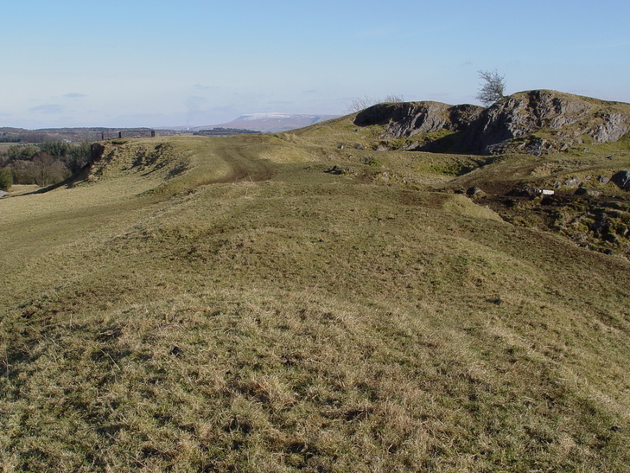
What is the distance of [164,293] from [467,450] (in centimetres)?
1138

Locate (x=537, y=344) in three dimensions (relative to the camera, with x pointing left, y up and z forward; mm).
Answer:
(-6241, -3036, 12015)

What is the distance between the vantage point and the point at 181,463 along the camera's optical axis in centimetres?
628

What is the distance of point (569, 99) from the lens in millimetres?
72588

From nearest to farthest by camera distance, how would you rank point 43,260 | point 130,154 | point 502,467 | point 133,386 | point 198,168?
1. point 502,467
2. point 133,386
3. point 43,260
4. point 198,168
5. point 130,154

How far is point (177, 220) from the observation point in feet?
80.6

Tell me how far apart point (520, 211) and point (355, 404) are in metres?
29.0

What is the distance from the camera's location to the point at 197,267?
17863mm

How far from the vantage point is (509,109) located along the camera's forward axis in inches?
2861

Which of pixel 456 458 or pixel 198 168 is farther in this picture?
pixel 198 168

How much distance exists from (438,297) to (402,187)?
23706mm

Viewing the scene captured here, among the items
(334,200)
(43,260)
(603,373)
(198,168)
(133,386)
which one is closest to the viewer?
(133,386)

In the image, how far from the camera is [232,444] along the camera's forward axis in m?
6.67

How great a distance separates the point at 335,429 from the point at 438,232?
688 inches

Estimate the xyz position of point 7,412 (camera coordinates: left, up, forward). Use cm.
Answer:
(583, -333, 780)

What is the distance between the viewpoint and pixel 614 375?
1125 centimetres

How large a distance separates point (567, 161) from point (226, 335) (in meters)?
48.8

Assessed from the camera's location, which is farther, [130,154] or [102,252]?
[130,154]

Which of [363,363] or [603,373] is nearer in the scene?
[363,363]

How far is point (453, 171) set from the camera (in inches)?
2140

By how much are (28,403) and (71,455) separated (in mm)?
2229

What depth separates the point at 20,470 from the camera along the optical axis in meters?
6.43

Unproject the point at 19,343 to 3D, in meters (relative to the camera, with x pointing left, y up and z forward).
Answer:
(9.00, -3.26, 12.52)
